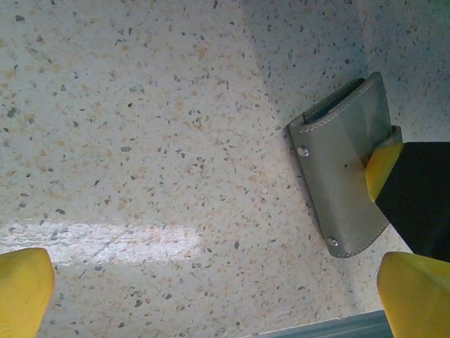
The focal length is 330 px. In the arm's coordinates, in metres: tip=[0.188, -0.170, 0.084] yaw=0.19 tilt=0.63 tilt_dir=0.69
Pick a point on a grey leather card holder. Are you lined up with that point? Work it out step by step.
Grey leather card holder: at (336, 135)
Going straight down, the gripper lands at: (129, 195)
Offset right in the picture ≈ 0.117 m
Offset up in the picture ≈ 0.021 m
Picture right, in the arm's axes = (cos(yaw), sin(yaw)) = (cos(0.19), sin(0.19)) = (0.982, 0.189)
Picture up, in the arm's axes = (-sin(yaw), cos(yaw)) = (-0.189, 0.982)
Move = offset right · picture right + offset up · picture up = 0.117 · (0.982, 0.189) + 0.021 · (-0.189, 0.982) = (0.111, 0.043) m
Target = tip + move = (0.188, -0.170) + (0.111, 0.043) = (0.299, -0.127) m
Length of the move = √(0.111² + 0.043²) = 0.119 m
Lined up (within 0.02 m)? 0.119 ≥ 0.02, so no
